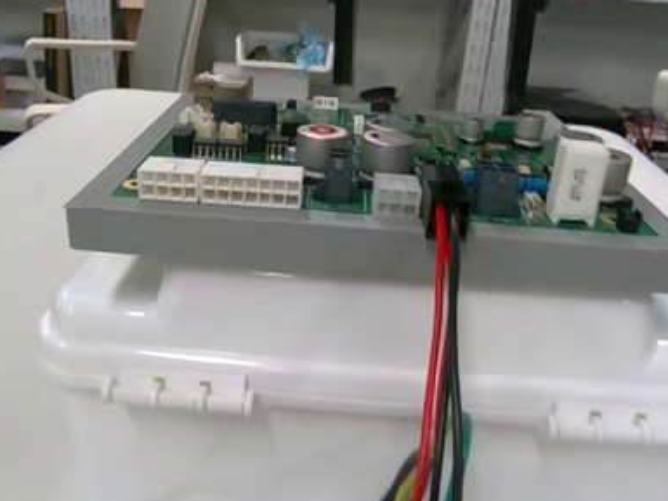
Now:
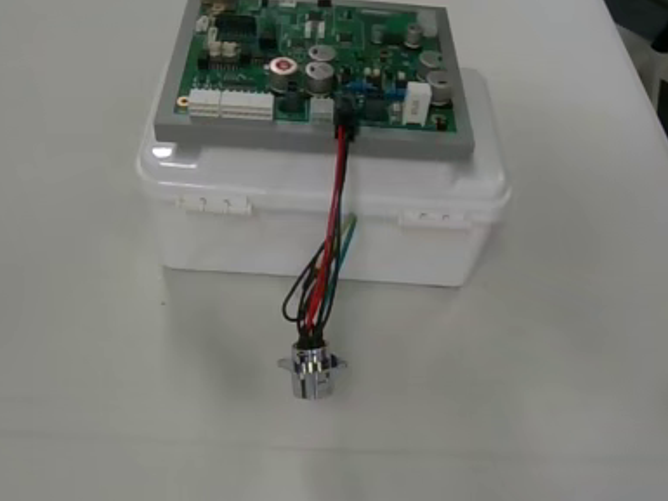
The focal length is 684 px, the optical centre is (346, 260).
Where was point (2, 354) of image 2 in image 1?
out of view
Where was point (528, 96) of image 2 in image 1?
hidden
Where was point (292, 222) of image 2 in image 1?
[333, 434]
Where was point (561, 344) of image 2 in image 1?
out of view
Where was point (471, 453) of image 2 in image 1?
out of view
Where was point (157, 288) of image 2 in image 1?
out of view
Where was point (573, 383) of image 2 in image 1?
out of view
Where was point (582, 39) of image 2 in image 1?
out of view
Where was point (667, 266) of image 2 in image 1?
out of view
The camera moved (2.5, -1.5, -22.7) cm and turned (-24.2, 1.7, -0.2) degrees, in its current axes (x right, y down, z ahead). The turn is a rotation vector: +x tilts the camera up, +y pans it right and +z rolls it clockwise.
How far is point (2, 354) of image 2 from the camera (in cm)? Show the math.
Match in image 1: out of view, so can't triangulate
Depth ≈ 46.2 cm
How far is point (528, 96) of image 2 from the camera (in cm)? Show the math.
Match in image 1: hidden, so can't triangulate
Depth ≈ 71.3 cm
